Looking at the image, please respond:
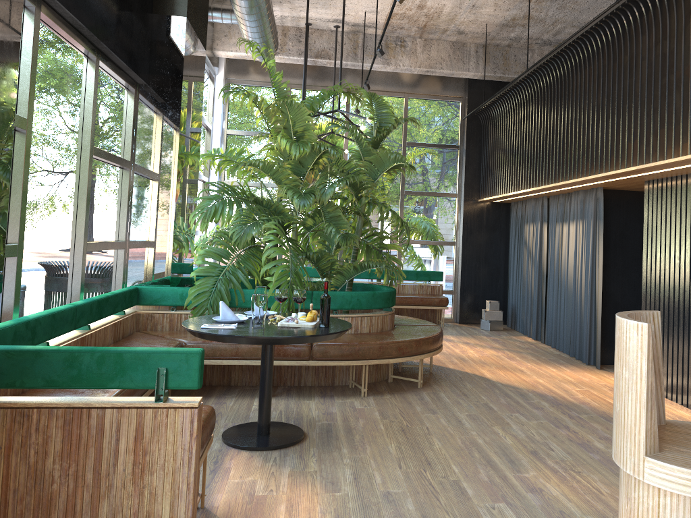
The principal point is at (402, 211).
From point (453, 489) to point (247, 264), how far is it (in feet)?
9.92

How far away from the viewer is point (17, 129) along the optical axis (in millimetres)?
3290

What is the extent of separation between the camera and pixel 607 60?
5.79 metres

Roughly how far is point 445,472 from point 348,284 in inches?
120

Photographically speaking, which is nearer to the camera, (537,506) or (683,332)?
(537,506)

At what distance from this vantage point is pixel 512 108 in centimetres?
850

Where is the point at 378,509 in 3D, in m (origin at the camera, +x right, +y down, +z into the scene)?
(-0.12, 1.48, 2.97)

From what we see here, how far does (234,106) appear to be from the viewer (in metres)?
9.62

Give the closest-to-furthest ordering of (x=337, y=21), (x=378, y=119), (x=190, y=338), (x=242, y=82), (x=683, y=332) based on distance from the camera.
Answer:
(x=190, y=338) → (x=683, y=332) → (x=378, y=119) → (x=337, y=21) → (x=242, y=82)

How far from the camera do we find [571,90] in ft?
21.6

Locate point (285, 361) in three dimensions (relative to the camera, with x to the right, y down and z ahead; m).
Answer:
(-0.95, 1.22, 4.86)

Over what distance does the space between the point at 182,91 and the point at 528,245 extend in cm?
544

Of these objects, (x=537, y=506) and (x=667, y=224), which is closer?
(x=537, y=506)

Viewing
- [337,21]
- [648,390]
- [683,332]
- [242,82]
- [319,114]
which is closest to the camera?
[648,390]

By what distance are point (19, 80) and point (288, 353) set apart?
2.71 metres

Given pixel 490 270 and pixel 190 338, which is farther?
pixel 490 270

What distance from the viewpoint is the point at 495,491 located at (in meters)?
3.25

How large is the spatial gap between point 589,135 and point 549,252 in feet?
7.87

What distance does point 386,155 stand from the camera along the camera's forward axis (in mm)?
6011

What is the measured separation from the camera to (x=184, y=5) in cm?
543

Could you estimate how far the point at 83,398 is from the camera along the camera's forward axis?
246 cm

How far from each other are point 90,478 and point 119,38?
10.9 ft

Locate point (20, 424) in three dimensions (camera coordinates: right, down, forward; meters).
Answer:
(-1.50, 0.84, 2.36)
